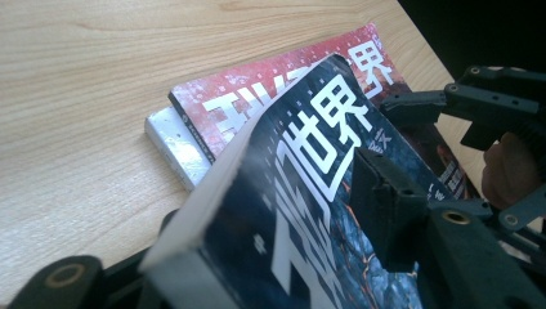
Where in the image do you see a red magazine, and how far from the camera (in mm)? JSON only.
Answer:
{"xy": [225, 102], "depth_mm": 138}

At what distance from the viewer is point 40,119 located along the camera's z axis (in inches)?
4.62

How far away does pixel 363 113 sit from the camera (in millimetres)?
180

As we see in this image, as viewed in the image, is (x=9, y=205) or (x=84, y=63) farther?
(x=84, y=63)

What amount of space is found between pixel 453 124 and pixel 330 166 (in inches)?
9.97

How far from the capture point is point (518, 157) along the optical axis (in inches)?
6.71

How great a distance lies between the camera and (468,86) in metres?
0.17

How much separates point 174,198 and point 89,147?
0.142 ft

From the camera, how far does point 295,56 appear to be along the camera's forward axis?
17.8cm

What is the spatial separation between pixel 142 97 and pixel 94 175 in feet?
0.15

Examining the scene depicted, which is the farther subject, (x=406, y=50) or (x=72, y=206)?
(x=406, y=50)

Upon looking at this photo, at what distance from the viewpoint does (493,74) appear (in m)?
0.18

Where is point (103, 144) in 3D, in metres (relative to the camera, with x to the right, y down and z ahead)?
(-0.077, -0.004, 0.126)

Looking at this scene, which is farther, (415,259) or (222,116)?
(222,116)

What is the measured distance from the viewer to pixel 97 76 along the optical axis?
13.6cm

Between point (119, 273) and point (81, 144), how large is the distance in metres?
0.08

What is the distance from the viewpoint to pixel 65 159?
117mm

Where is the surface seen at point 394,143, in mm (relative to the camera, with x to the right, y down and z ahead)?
(80, -7, 185)
